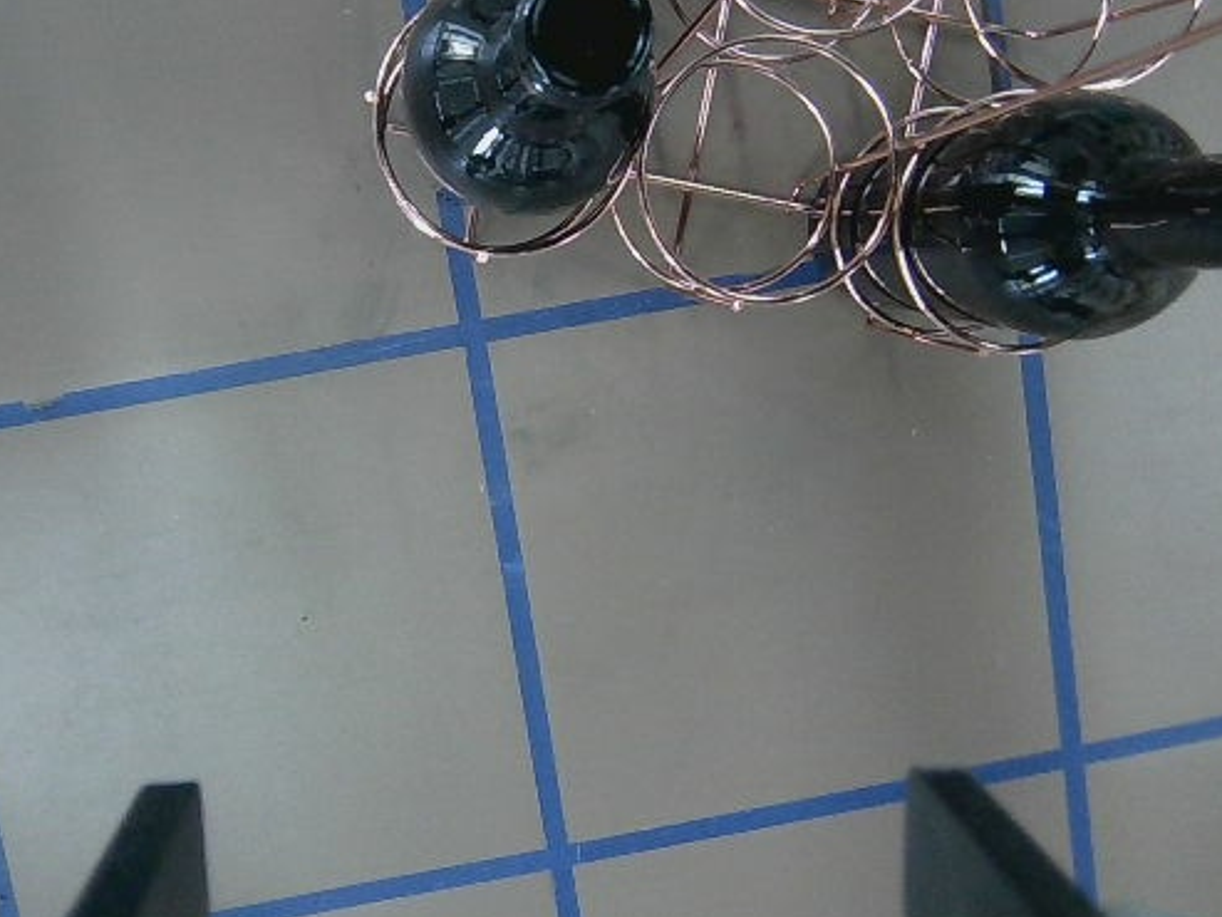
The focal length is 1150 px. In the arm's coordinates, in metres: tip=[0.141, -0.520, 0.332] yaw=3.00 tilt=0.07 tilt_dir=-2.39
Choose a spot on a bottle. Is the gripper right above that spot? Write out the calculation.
Bottle: pixel (531, 60)
Spot straight below the gripper: (456, 471)
Offset right in the image ≈ 0.009 m
Offset up in the image ≈ 0.116 m
Image right, in the arm's axes = (cos(yaw), sin(yaw)) = (cos(3.00), sin(3.00)) = (-0.990, 0.141)
Image up, in the arm's axes = (-sin(yaw), cos(yaw)) = (-0.141, -0.990)
Move = offset right × image right + offset up × image up = 0.009 × (-0.990, 0.141) + 0.116 × (-0.141, -0.990) = (-0.025, -0.114) m
Goal = tip + move = (0.141, -0.520) + (-0.025, -0.114) = (0.116, -0.634) m
Distance to move = √((-0.025)² + (-0.114)²) = 0.117 m
Lined up (within 0.02 m)? 0.117 ≥ 0.02, so no
